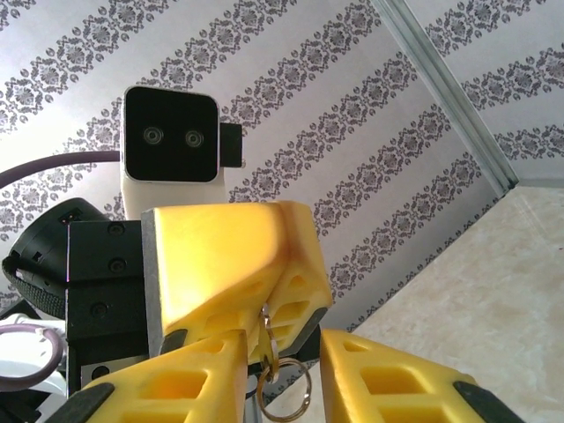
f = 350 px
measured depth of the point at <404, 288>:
70.2 cm
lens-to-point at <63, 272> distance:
19.3 cm
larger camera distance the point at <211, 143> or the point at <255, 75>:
the point at <255, 75>
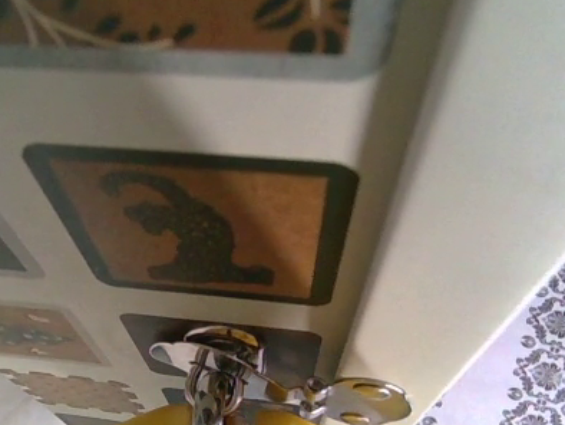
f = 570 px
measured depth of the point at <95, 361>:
10.1 cm
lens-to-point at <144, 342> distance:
8.9 cm
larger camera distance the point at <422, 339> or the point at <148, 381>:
the point at <148, 381>
